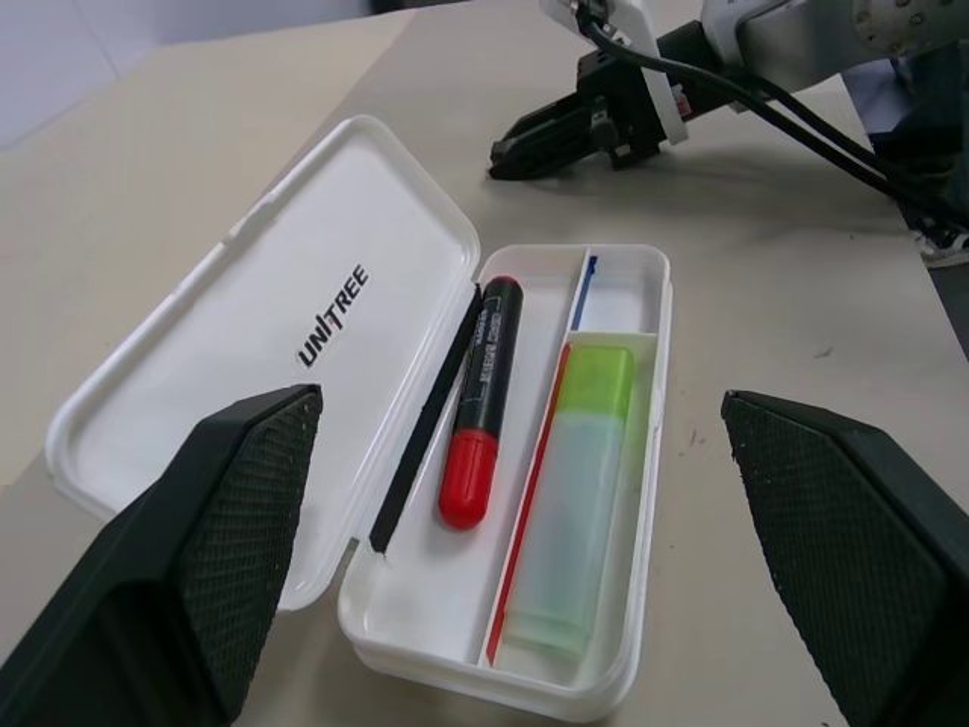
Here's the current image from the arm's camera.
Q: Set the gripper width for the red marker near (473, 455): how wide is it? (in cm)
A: 1.5 centimeters
